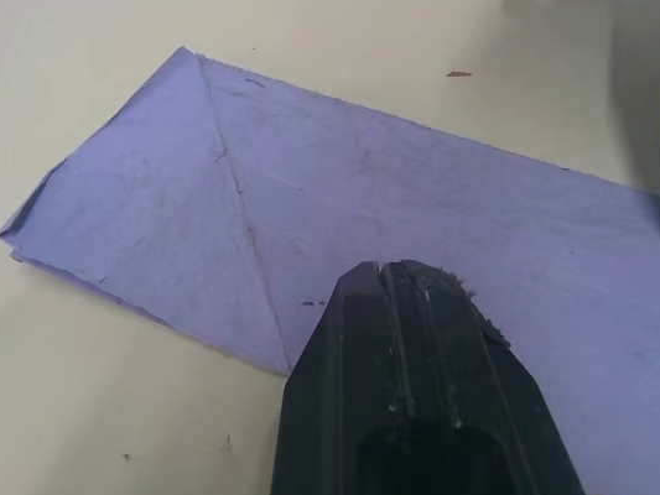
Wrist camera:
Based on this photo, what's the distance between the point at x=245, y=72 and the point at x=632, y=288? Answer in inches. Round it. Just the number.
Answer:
4
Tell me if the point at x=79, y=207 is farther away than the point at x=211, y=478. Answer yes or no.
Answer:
yes
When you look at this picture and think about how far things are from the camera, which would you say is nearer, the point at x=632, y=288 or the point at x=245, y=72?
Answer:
point at x=632, y=288
